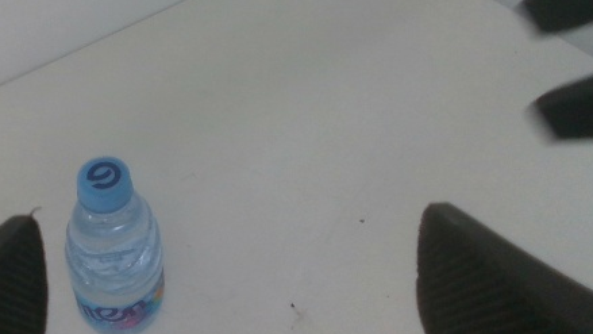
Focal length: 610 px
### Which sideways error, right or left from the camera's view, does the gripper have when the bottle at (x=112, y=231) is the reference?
right

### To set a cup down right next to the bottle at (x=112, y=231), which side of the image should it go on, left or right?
left

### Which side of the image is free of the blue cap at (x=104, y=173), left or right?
right

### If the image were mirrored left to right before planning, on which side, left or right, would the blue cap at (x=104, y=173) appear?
right

